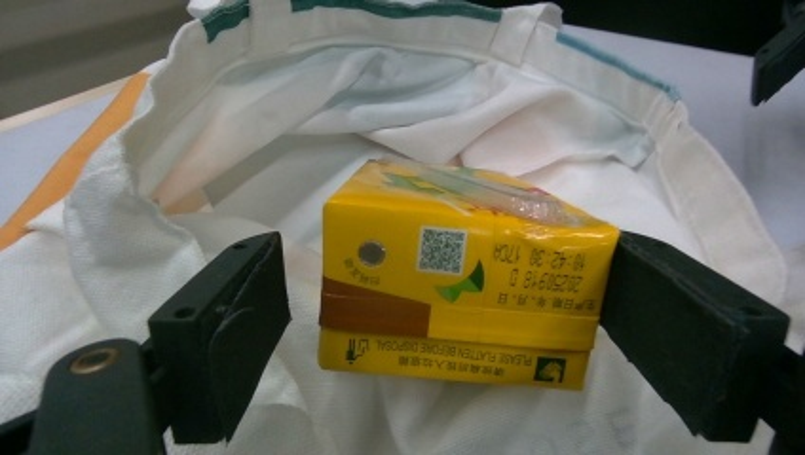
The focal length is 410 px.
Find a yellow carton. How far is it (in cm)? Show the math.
Location: (468, 260)
Endpoints: (326, 262), (604, 286)
Apparent size = sqrt((604 - 326)^2 + (286 - 262)^2) = 279 px
True size ≈ 5.4 cm
Distance = focal length * true size / apparent size = 410 * 5.4 / 279 = 7.9 cm
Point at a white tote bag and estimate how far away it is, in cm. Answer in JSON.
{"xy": [300, 88], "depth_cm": 22.0}
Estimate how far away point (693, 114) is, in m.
0.30
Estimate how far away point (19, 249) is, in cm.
12.4
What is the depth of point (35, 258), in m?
0.12
